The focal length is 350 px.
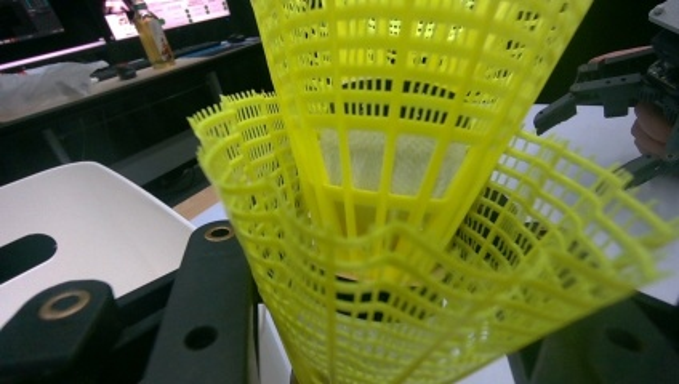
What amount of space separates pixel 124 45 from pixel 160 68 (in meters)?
0.428

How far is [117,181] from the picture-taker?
0.217 m

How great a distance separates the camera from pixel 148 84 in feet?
3.704

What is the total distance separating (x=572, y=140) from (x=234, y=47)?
4.362 feet

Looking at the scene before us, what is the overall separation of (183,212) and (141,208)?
0.318 m

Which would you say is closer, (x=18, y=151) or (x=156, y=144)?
(x=18, y=151)

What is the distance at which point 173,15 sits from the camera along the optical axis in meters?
1.691

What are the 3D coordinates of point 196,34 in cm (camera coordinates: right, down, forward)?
(-74.3, -81.9, 178.9)

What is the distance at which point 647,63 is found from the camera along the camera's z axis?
0.289 metres

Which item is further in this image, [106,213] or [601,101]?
[601,101]

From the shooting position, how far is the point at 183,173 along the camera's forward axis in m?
2.143

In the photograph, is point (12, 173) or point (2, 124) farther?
point (12, 173)

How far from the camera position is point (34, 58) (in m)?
1.390

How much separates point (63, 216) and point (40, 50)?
163.8cm

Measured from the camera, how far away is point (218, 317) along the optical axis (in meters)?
0.060

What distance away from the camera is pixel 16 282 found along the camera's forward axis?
0.811ft

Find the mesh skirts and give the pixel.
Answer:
(415, 199)

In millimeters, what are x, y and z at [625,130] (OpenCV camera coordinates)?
(368, -80, 444)
